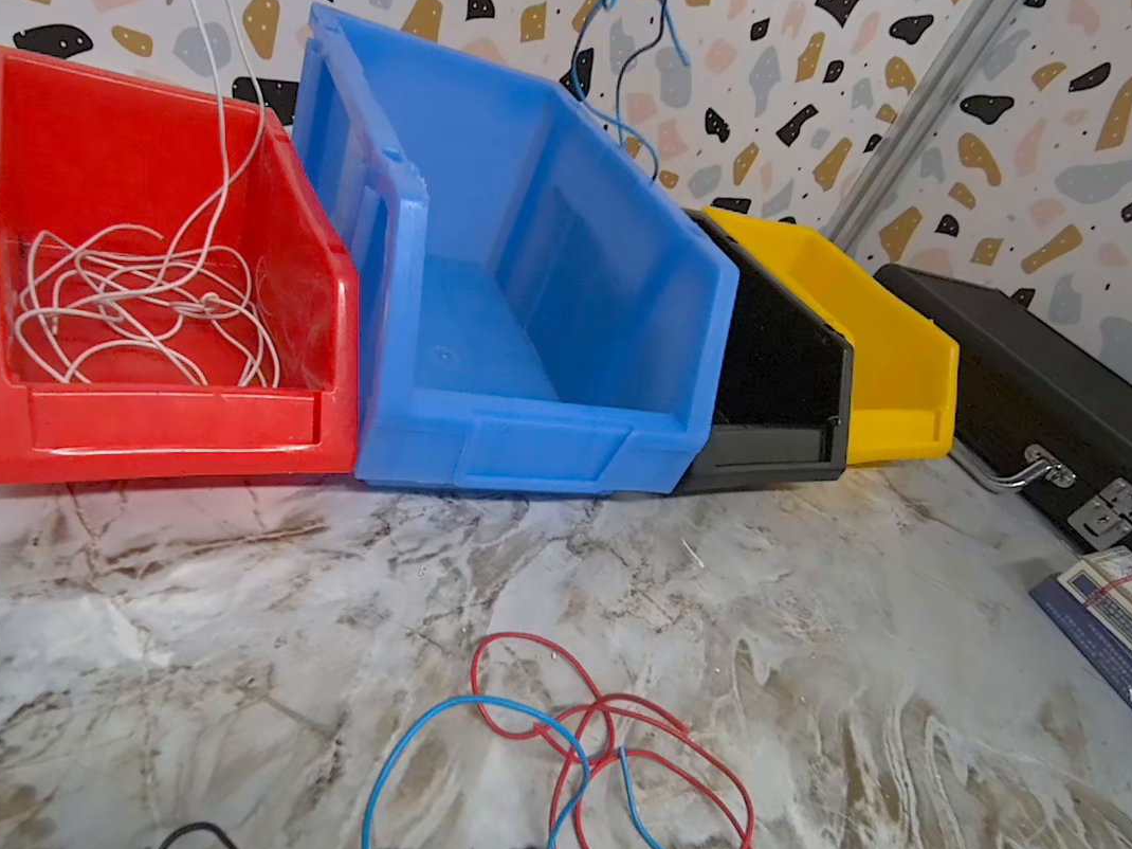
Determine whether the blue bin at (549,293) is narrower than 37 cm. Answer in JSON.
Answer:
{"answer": true}
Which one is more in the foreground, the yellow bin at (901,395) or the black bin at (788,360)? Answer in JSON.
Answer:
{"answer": "black bin"}
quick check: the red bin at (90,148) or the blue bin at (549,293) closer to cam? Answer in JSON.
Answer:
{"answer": "red bin"}
